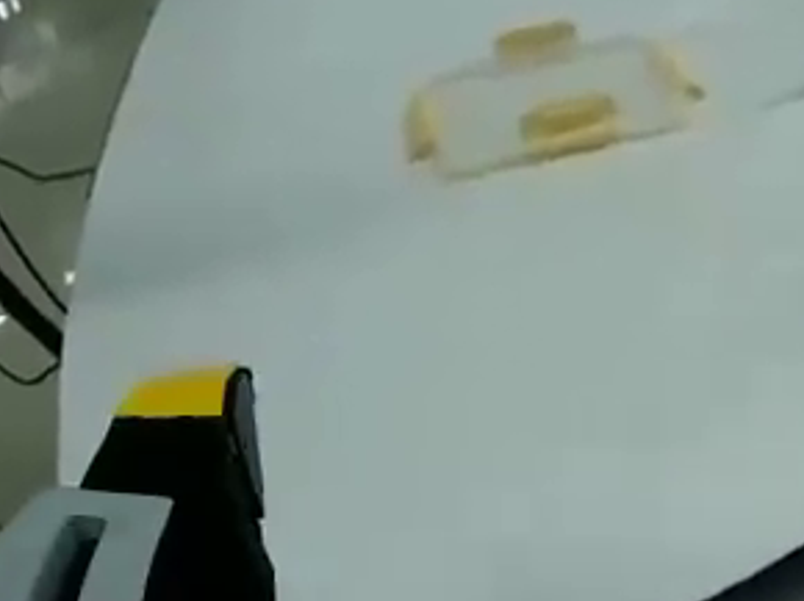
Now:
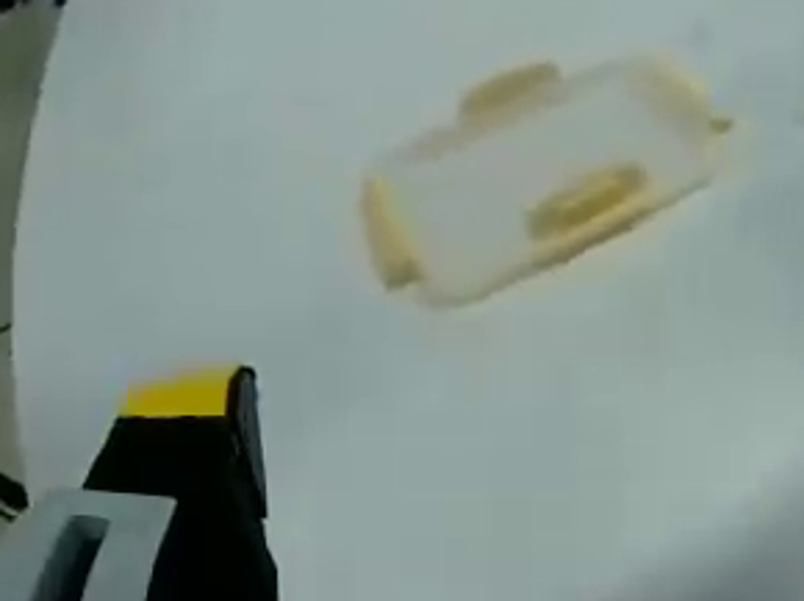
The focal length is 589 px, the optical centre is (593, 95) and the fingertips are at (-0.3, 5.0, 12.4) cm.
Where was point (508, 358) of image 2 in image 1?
[483, 217]
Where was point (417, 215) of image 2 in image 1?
[445, 116]
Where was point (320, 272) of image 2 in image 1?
[358, 148]
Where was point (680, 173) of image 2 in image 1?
[652, 117]
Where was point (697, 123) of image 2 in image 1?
[673, 86]
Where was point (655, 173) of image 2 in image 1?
[626, 108]
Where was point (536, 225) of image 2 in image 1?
[526, 128]
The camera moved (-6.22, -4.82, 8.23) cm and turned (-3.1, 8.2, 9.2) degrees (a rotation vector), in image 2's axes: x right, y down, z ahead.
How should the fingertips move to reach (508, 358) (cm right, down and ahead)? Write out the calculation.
Match in image 1: (483, 217)
Lens distortion: too large to triangulate
Depth ≈ 24.0 cm
Right of the camera ≈ -3.8 cm
Down from the camera ≈ 11.6 cm
Offset = (right, down, depth) − fingertips = (-3.8, 11.6, 24.0) − (-0.3, 5.0, 12.4) = (-3.5, 6.6, 11.6) cm
Between the fingers? no
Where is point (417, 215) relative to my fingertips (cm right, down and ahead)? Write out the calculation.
Match in image 1: (445, 116)
Lens distortion: small
Corrected for the turn = (445, 116) rotated by (3.1, -8.2, -9.2) degrees = (355, 116)
Shift in y = 116 − 215 = -99 px
Pixels from centre = 116 − 95 = 21 px
Depth = (focal length × move down − pixels from centre × move ahead) ÷ shift = (589 × (-4.82) − 21 × 8.23) ÷ (-99) = (-2838.98 − 172.83) ÷ (-99) = -3011.81 ÷ (-99) = 30.4 cm
Right of the camera ≈ -9.5 cm
Down from the camera ≈ 6.5 cm
Offset = (right, down, depth) − fingertips = (-9.5, 6.5, 30.4) − (-0.3, 5.0, 12.4) = (-9.2, 1.5, 18.0) cm
Between the fingers? no
